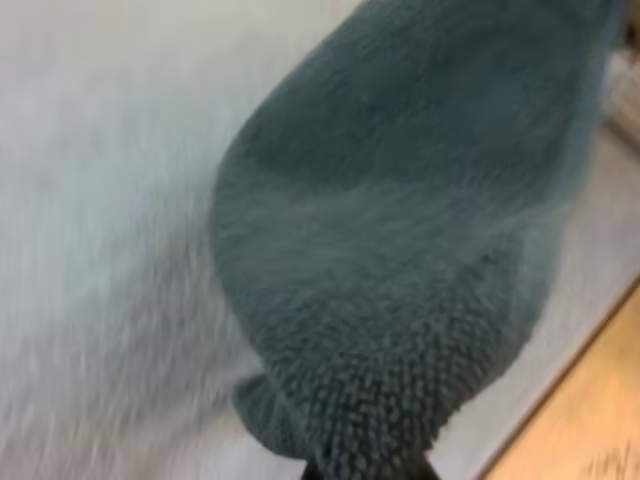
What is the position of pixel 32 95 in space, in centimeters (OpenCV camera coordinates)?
(-17.6, -9.1, 36.0)

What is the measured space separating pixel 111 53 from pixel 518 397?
1.087 feet

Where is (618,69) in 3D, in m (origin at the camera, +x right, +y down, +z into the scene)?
(0.218, -0.139, 0.468)

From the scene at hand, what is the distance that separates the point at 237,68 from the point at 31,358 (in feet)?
0.703

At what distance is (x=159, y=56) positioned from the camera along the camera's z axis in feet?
1.271

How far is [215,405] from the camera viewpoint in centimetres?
33.7

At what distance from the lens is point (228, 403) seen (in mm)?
339

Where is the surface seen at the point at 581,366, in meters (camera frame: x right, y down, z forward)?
(0.162, 0.075, 0.401)

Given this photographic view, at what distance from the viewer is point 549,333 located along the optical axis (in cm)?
40.0

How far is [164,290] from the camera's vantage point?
13.53 inches

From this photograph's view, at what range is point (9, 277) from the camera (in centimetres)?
32.4

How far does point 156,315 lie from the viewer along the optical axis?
0.338 m

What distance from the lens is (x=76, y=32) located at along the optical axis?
0.379 metres

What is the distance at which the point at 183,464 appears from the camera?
0.328m

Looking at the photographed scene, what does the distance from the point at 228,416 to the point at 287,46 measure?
24.3 cm

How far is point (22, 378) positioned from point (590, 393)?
33.6 centimetres

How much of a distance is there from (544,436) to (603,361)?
0.224ft

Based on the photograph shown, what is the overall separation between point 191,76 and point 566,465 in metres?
0.338
